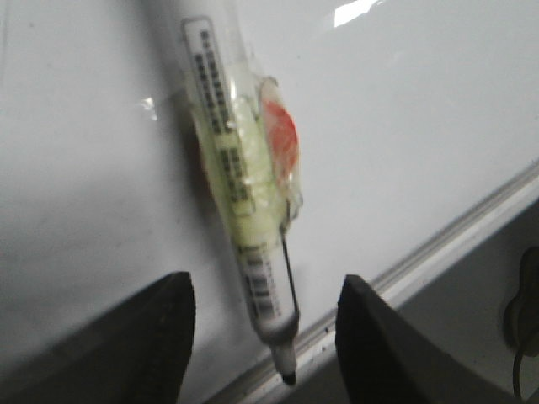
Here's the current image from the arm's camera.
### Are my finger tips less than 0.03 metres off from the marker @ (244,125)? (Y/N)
N

